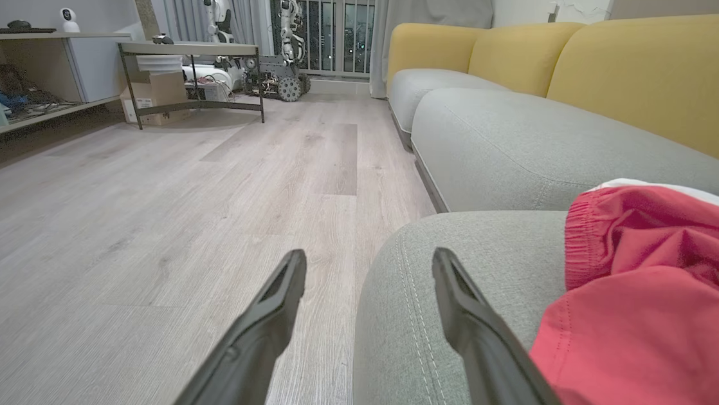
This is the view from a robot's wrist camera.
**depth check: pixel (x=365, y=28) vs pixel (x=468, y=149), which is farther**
pixel (x=365, y=28)

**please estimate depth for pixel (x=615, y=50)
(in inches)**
approx. 43.2 inches

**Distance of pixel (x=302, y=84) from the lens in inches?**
approx. 125.5 inches

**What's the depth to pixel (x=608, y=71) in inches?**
approx. 44.3 inches

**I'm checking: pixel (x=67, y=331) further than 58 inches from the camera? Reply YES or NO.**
NO

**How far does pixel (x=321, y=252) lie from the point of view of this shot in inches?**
approx. 35.1 inches

